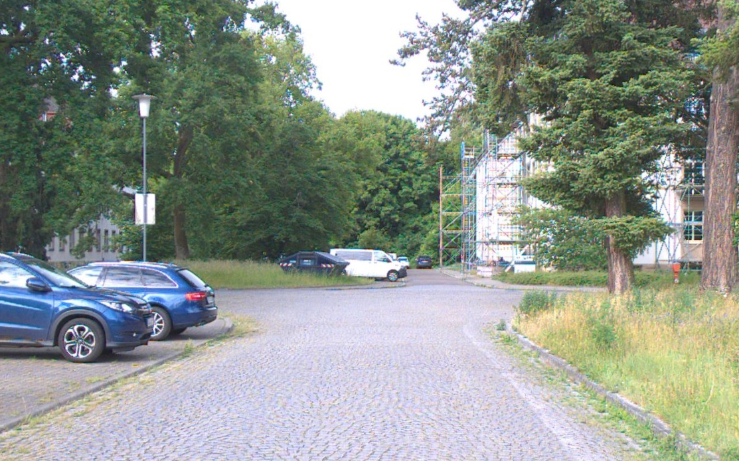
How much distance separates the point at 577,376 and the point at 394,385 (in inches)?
114

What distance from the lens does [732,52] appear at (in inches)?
970

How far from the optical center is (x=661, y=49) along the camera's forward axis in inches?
1106

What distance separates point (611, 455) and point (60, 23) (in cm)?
2969

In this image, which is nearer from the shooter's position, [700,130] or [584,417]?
[584,417]

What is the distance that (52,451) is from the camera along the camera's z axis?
877cm

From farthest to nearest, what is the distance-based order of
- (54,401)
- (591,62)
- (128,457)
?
(591,62)
(54,401)
(128,457)

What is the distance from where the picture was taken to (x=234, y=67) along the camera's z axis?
73.1m

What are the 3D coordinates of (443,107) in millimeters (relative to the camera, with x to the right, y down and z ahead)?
(2249, -3556, 32684)

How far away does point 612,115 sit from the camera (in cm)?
2732

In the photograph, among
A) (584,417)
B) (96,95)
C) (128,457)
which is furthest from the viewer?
(96,95)

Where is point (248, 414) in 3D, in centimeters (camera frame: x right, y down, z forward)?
(-117, 171, 1046)

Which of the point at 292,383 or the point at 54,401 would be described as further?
the point at 292,383

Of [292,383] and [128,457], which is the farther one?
[292,383]

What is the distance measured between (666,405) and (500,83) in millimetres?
18988

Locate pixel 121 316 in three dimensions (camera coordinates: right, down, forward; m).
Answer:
(-3.76, 1.25, 16.42)

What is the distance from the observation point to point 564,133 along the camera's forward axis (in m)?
27.6

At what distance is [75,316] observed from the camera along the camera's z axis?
645 inches

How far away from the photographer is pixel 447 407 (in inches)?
437

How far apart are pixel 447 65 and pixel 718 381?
2358 cm

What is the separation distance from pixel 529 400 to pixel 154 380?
5317 millimetres

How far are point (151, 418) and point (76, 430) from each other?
0.83 metres

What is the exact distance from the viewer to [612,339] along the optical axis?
14.6 metres
